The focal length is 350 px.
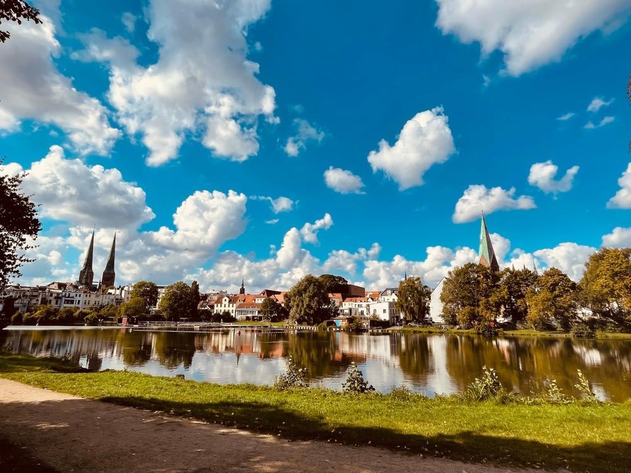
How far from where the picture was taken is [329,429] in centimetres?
972

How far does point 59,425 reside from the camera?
931cm

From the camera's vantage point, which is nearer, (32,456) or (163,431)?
(32,456)

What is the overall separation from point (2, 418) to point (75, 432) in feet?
9.50

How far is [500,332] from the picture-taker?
7044 cm

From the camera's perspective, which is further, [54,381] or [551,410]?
[54,381]

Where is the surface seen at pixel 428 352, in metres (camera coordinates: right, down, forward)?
(13.35, 13.65, 40.78)

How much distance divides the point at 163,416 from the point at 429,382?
17.5 meters

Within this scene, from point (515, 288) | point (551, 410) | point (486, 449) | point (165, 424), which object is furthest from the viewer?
point (515, 288)

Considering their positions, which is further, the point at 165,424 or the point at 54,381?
the point at 54,381

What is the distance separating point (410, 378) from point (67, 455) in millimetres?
21316

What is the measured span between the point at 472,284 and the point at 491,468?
76009mm

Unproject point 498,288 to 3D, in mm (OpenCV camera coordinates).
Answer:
(39412, 11193, 74375)

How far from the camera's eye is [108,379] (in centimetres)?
1745

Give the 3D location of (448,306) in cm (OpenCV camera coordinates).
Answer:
(3031, 1598, 7856)

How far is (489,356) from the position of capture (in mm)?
36438

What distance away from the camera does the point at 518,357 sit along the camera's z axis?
35.9 m

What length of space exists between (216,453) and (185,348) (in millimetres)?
38850

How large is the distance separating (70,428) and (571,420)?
588 inches

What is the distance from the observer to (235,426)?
9852mm

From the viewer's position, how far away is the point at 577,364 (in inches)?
1208

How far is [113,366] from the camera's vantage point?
27.8 metres

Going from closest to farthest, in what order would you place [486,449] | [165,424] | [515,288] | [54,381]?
1. [486,449]
2. [165,424]
3. [54,381]
4. [515,288]
